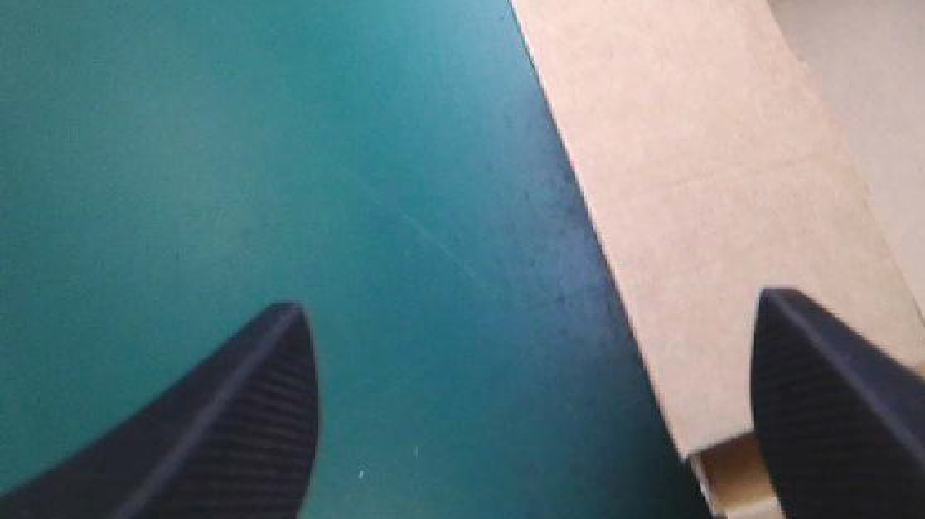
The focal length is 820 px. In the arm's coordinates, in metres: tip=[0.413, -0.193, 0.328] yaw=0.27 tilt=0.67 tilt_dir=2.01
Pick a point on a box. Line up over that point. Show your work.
Box: pixel (864, 148)
Spot straight below the gripper: (609, 376)
Gap right in the image ≈ 0.116 m
Gap up in the image ≈ 0.091 m
Image right, in the arm's axes = (cos(yaw), sin(yaw)) = (cos(0.27), sin(0.27)) = (0.964, 0.267)
Image up, in the arm's axes = (-sin(yaw), cos(yaw)) = (-0.267, 0.964)
Move = gap right * image right + gap up * image up = 0.116 * (0.964, 0.267) + 0.091 * (-0.267, 0.964) = (0.088, 0.119) m
Target = tip + move = (0.413, -0.193) + (0.088, 0.119) = (0.501, -0.074) m
Distance to move = sqrt(0.088^2 + 0.119^2) = 0.148 m
Lined up to begin with (within 0.02 m)? 0.148 >= 0.02, so no
